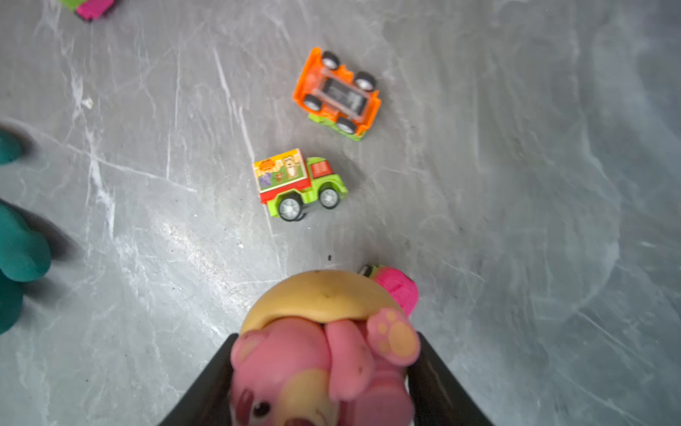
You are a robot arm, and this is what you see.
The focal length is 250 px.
Checking: how far is the surface at (340, 168) from my camera right now? Reply in plain English.
Looks like 16.8 centimetres.
Distance from the surface at (340, 168) to the surface at (395, 144)? Reply in plain English.
Estimated: 4.1 centimetres.
Let me know the depth of the surface at (87, 250). Reply in plain English.
The camera is 15.8 centimetres from the surface at (87, 250).
Could you work out the distance between the surface at (384, 309) and the surface at (69, 229)? Reply in plain English.
Straight line: 21.2 centimetres.
i need the depth for the surface at (558, 115)
Reply in plain English.
Maybe 17.8 centimetres.
